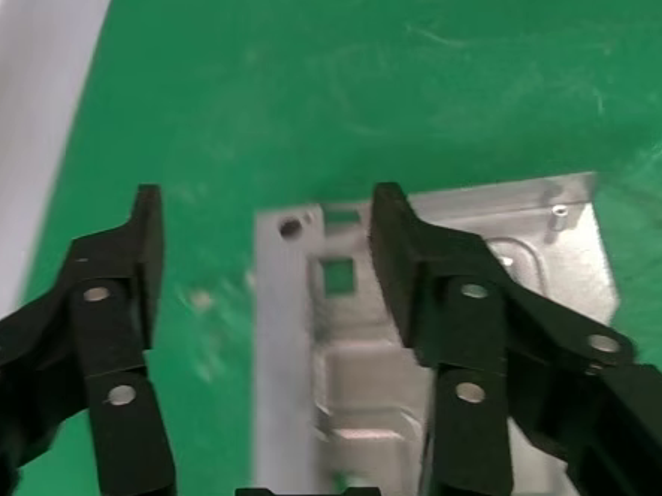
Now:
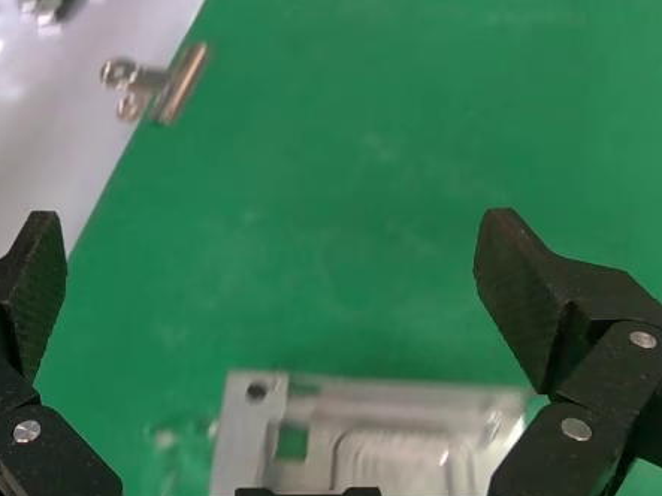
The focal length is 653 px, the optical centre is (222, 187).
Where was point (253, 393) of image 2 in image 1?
[286, 231]
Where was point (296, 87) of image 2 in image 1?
out of view
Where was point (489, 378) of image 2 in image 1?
[548, 170]
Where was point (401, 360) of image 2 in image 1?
[443, 170]
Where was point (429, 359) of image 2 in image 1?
[475, 162]
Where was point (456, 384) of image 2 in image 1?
[509, 182]
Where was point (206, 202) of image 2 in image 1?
[203, 50]
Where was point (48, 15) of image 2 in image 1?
out of view
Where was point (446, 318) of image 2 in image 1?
[487, 116]
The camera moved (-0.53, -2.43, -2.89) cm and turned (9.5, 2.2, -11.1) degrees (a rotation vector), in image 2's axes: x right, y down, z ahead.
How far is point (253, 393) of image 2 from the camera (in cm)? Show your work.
In image 1: (286, 231)
Lens distortion: small
With the camera's turn undone = (286, 231) rotated by (-9.5, -2.2, 11.1) degrees = (242, 351)
Shift in y = 351 - 393 = -42 px
Pixels from centre = 351 - 187 = 164 px
Depth = (focal length · move down - pixels from centre · move ahead) / shift = (653 · (-2.43) - 164 · (-2.89)) / (-42) = (-1586.79 - (-473.96)) / (-42) = -1112.83 / (-42) = 26.5 cm
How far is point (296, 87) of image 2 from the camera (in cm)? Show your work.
In image 1: out of view, so can't triangulate
Depth ≈ 40.2 cm
